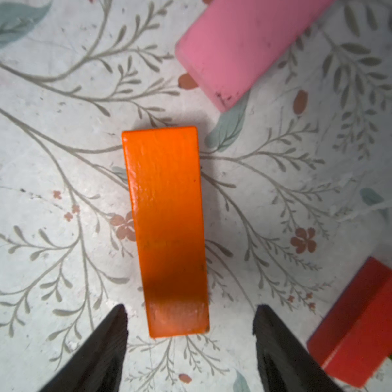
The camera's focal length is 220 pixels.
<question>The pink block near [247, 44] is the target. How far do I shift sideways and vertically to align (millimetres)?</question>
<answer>right: 18, up: 97</answer>
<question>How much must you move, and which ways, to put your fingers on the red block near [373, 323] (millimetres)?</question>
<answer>right: 87, down: 14, forward: 8</answer>
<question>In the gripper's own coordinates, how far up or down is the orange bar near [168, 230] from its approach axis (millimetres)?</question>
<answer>up: 34</answer>
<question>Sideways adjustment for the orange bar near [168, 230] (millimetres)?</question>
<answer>left: 11</answer>
